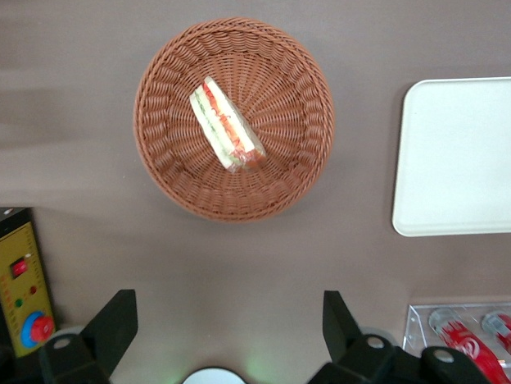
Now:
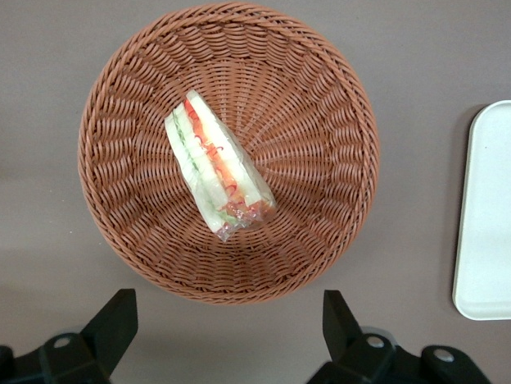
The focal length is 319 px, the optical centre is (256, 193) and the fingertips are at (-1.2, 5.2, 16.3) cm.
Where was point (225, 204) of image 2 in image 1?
[233, 151]
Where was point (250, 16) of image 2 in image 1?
[246, 27]
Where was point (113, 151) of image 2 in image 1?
[155, 118]
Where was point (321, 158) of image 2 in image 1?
[297, 122]
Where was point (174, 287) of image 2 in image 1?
[199, 211]
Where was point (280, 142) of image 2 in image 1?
[269, 111]
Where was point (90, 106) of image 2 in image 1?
[141, 88]
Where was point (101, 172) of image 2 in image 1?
[148, 133]
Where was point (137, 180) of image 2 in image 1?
[170, 139]
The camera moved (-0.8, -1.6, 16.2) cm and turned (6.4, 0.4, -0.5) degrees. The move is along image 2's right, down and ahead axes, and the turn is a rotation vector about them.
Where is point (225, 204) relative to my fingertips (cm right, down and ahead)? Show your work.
Same point in image 1: (233, 151)
Lens distortion: small
Corrected for the turn = (233, 151) rotated by (-6.4, -0.4, 0.5) degrees = (231, 187)
Shift in y = 187 − 204 = -17 px
Pixels from centre = 187 − 193 = -6 px
Depth = (focal length × move down − pixels from centre × move ahead) / shift = (319 × (-1.6) − (-6) × 16.2) / (-17) = (-510.4 − (-97.2)) / (-17) = -413.2 / (-17) = 24.3 cm
Right of the camera = (x − centre x) × depth / focal length = (225 − 256) × 24.3 / 319 = -2.4 cm
Down from the camera = (y − centre y) × depth / focal length = (204 − 193) × 24.3 / 319 = 0.8 cm
From the fingertips = (right, down, depth) − fingertips = (-2.4, 0.8, 24.3) − (-1.2, 5.2, 16.3) = (-1.2, -4.4, 8.0) cm
Is that point where the fingertips would close? no
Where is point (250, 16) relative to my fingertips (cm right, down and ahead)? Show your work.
Same point in image 1: (246, 27)
Lens distortion: small
Corrected for the turn = (246, 27) rotated by (-6.4, -0.4, 0.5) degrees = (246, 70)
Shift in y = 70 − 16 = 54 px
Pixels from centre = 70 − 193 = -123 px
Depth = (focal length × move down − pixels from centre × move ahead) / shift = (319 × (-1.6) − (-123) × 16.2) / 54 = (-510.4 − (-1992.6)) / 54 = 1482.2 / 54 = 27.4 cm
Right of the camera = (x − centre x) × depth / focal length = (250 − 256) × 27.4 / 319 = -0.5 cm
Down from the camera = (y − centre y) × depth / focal length = (16 − 193) × 27.4 / 319 = -15.2 cm
From the fingertips = (right, down, depth) − fingertips = (-0.5, -15.2, 27.4) − (-1.2, 5.2, 16.3) = (0.7, -20.4, 11.1) cm
Is that point where the fingertips would close? no
